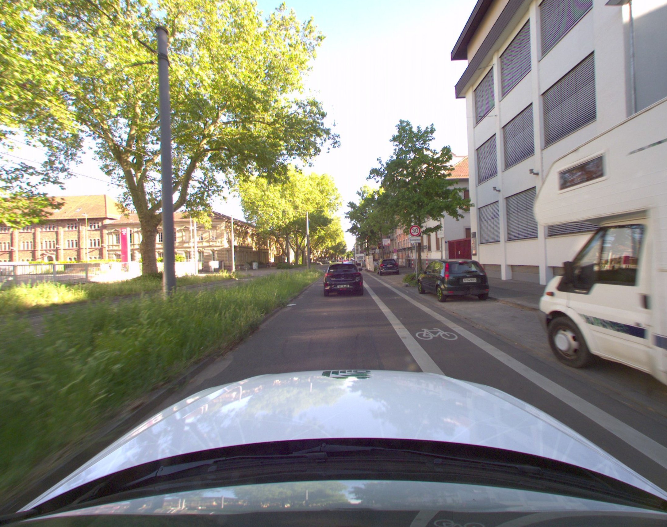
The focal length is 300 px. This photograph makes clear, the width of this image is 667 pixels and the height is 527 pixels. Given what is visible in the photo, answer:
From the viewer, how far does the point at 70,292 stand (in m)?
13.1

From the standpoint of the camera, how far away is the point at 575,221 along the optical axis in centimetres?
383

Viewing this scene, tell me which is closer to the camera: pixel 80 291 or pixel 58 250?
pixel 80 291

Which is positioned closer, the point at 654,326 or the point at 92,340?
the point at 654,326

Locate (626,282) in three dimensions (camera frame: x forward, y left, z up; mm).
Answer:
(3136, -3175, -199)

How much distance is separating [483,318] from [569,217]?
13.6ft

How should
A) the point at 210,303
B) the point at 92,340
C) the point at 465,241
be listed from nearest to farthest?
the point at 92,340
the point at 210,303
the point at 465,241

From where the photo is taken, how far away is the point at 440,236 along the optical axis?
25.3 m

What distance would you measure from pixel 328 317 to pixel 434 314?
111 inches

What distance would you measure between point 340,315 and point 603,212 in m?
6.01

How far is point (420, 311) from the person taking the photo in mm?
8329

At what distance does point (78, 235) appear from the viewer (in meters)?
61.1

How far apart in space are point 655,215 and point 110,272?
46413 mm

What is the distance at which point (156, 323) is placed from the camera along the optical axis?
4.77 metres

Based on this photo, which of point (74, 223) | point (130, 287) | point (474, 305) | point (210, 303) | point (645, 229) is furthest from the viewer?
point (74, 223)

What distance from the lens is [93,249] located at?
61.0m

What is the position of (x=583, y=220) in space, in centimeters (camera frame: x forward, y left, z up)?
(358, -310, 53)

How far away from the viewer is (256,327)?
6699mm

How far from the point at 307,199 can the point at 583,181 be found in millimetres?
64719

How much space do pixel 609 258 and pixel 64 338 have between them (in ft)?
21.7

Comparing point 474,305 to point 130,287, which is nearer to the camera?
point 474,305

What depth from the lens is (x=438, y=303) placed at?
385 inches

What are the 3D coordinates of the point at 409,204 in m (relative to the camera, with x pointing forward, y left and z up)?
(15.42, -3.99, 3.04)
